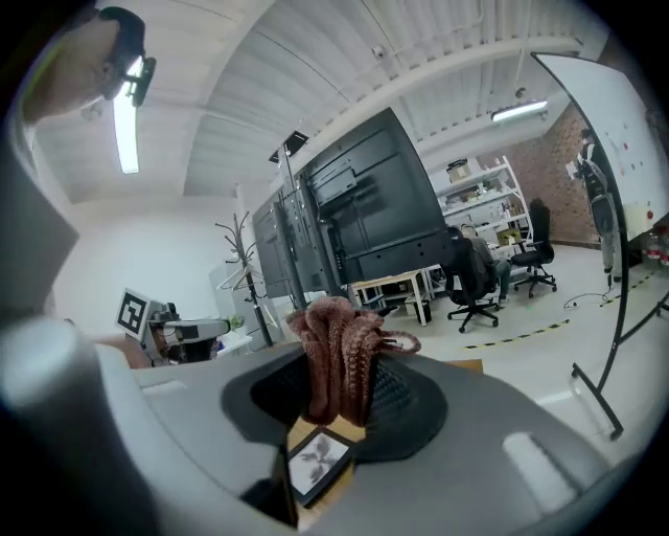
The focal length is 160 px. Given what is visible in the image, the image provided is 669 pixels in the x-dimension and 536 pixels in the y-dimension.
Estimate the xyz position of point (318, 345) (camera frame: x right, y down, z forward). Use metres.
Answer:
(-0.011, 0.048, 0.089)

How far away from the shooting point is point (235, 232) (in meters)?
1.15

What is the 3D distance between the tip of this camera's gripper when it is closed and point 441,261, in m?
0.53

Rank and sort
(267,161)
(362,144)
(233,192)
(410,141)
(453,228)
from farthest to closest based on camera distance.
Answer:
(233,192) > (267,161) > (453,228) > (362,144) > (410,141)

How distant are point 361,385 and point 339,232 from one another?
25.76 inches

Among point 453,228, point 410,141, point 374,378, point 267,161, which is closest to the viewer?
point 374,378

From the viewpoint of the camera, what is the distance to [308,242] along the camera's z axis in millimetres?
697

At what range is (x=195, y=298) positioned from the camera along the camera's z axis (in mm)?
1575

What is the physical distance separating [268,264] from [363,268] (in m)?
0.75

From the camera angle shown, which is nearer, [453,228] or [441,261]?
[441,261]

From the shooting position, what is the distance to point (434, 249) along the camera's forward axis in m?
0.49

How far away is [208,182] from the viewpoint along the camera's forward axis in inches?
73.40

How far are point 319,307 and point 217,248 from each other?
253.1 cm

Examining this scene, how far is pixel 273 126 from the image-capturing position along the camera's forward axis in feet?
4.76

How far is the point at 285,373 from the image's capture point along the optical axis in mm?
70

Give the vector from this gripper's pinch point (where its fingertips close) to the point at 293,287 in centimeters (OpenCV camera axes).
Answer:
(-20.0, 4.7, 62.8)

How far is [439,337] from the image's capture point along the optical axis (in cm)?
150.4

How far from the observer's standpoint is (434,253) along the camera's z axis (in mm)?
488

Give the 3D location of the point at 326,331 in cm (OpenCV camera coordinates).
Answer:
(-0.6, 4.0, 9.3)

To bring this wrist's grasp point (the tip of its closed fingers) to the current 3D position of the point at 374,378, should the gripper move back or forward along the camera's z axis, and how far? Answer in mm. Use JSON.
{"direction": "back", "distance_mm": 25}

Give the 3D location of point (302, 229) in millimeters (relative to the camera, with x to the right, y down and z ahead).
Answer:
(-157, -168, 709)

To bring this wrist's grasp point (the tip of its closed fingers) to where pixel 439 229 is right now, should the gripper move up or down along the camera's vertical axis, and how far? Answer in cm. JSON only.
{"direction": "up", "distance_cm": 17.8}

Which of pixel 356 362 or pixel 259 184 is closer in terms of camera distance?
pixel 356 362

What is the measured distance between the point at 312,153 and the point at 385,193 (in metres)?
1.99

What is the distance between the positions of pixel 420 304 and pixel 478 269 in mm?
829

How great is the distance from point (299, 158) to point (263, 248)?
5.929 ft

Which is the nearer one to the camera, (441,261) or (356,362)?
(356,362)
